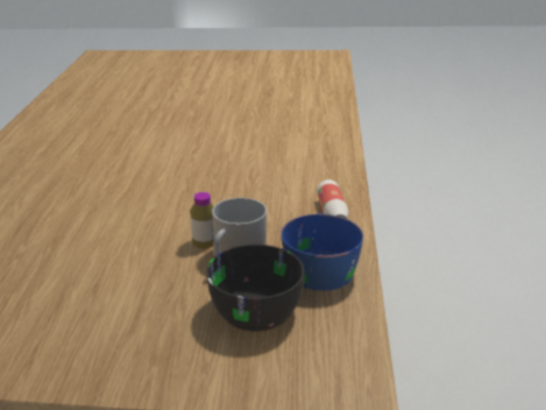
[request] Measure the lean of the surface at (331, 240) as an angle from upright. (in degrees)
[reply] 11
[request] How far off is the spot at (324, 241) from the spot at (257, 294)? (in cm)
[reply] 17.5
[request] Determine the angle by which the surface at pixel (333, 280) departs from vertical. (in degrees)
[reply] 12
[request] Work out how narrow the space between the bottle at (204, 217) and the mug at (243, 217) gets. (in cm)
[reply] 0.7
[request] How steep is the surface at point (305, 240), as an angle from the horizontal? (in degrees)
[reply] 79
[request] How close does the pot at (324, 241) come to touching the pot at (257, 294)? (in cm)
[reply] 1.0
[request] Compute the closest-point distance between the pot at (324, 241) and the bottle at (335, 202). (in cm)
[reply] 6.1
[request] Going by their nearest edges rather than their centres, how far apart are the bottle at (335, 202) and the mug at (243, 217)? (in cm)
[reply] 13.2
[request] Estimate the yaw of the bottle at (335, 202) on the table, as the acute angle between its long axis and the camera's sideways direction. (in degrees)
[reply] 84
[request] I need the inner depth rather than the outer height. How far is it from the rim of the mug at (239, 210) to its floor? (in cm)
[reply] 8.3
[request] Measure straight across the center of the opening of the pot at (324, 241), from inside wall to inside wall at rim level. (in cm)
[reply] 13.3
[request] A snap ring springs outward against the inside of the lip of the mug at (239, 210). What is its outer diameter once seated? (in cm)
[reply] 9.1
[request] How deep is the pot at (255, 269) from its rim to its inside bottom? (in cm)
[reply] 7.1
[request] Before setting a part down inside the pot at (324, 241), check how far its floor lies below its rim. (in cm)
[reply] 6.7
